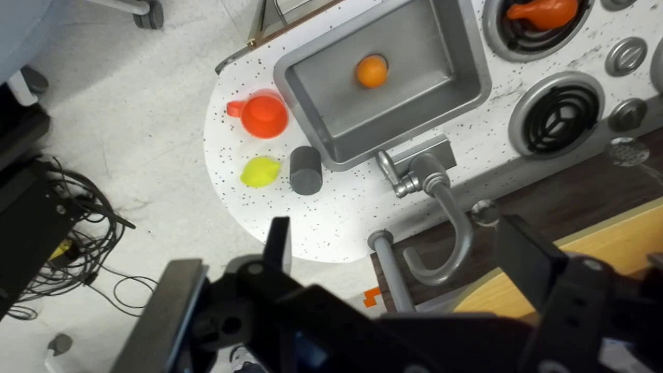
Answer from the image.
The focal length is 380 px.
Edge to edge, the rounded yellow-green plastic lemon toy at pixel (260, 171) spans 47 mm.
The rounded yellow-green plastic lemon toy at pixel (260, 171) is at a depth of 522 mm.
